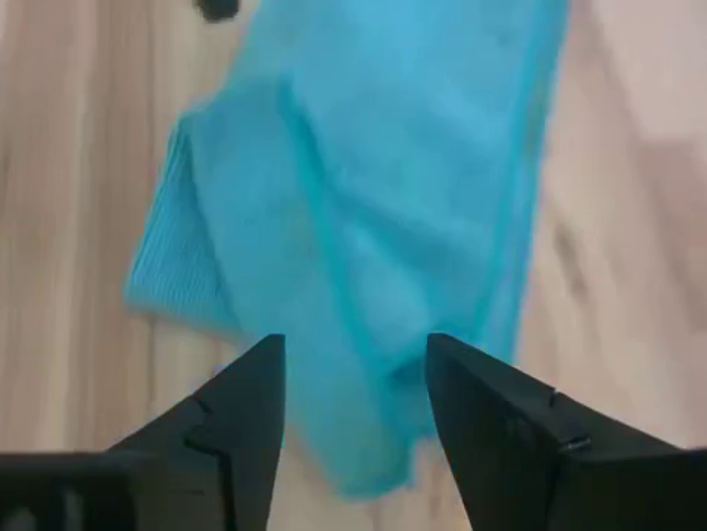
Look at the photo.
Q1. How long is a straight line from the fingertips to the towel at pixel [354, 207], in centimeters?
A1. 10.7 cm.

